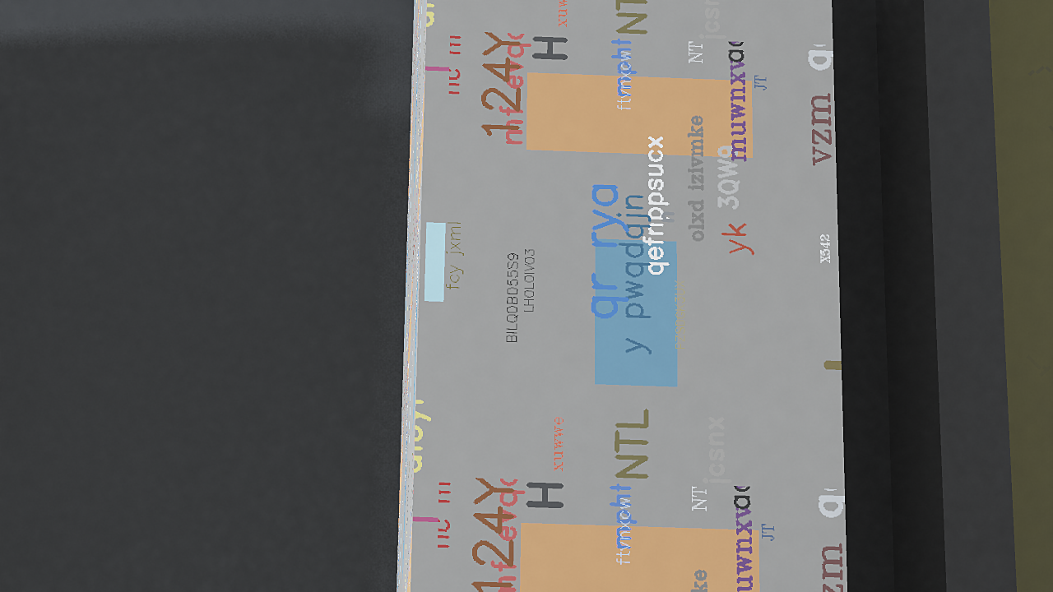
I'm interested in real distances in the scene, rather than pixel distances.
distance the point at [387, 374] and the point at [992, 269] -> That's roughly 133 millimeters.
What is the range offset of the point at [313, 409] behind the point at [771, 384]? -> Close to 186 millimeters.
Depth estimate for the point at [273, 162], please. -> I'd say 687 millimeters.
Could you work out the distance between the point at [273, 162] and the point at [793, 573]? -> I get 245 millimeters.
